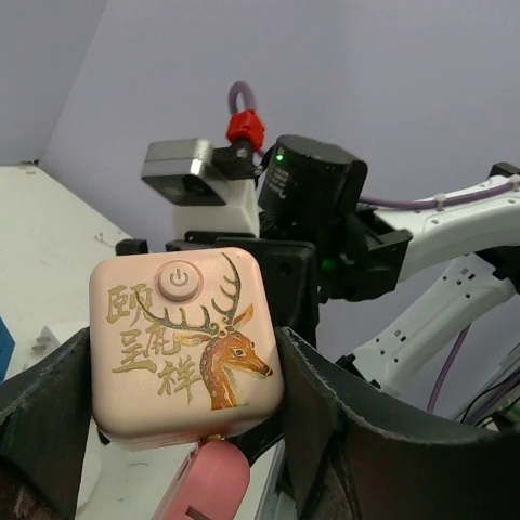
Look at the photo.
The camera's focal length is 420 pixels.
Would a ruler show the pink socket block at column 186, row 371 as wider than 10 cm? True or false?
False.
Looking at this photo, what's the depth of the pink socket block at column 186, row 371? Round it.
12 cm.
